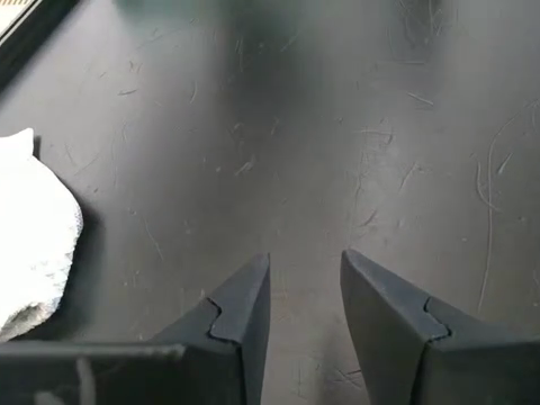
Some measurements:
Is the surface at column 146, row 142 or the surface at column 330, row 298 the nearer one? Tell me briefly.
Going with the surface at column 330, row 298.
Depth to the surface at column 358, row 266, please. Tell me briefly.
Close to 9.2 centimeters.
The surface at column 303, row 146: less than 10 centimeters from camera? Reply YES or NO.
NO
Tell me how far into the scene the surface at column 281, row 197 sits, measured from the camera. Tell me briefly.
19.8 centimeters from the camera.
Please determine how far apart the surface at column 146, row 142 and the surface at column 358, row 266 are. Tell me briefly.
Roughly 20.1 centimeters.
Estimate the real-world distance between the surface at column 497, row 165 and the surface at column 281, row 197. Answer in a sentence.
I'd say 10.7 centimeters.
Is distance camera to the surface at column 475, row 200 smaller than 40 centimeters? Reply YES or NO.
YES
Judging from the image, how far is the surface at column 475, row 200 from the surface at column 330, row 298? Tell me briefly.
8.1 centimeters or so.
